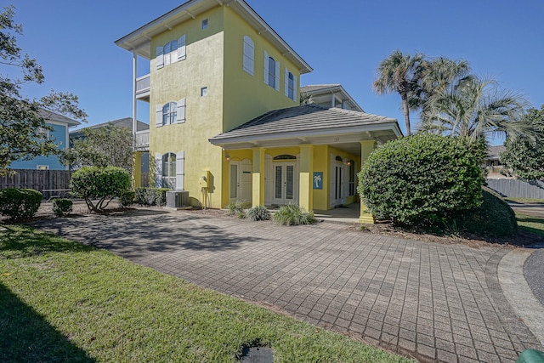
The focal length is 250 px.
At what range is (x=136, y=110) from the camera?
54.8ft

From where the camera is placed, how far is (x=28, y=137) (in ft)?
24.6

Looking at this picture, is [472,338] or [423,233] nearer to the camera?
[472,338]

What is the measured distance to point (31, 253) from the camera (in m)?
5.22

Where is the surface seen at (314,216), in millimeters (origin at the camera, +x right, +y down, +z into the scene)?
(1686, 1396, 9898)

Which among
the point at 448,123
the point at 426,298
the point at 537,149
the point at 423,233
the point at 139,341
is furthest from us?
the point at 537,149

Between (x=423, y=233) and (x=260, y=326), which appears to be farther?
(x=423, y=233)

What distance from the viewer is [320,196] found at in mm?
12562

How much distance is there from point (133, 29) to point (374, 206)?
1698 cm

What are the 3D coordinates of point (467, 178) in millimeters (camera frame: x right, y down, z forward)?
(5453, -95, 6875)

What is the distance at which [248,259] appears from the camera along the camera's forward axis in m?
5.24

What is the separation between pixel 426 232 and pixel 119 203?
13.5 metres

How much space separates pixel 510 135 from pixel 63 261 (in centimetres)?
1331

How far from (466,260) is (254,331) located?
5219 mm

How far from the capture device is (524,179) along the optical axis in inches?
702

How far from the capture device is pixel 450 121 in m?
9.71

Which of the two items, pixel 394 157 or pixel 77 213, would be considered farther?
pixel 77 213

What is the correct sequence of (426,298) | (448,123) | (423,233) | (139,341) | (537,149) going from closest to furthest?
1. (139,341)
2. (426,298)
3. (423,233)
4. (448,123)
5. (537,149)

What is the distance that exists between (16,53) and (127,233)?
616 centimetres

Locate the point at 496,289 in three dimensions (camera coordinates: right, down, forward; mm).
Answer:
(3662, 1758, 4023)

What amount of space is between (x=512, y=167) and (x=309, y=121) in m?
17.5

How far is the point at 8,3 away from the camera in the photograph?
7016mm

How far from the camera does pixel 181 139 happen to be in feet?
46.5
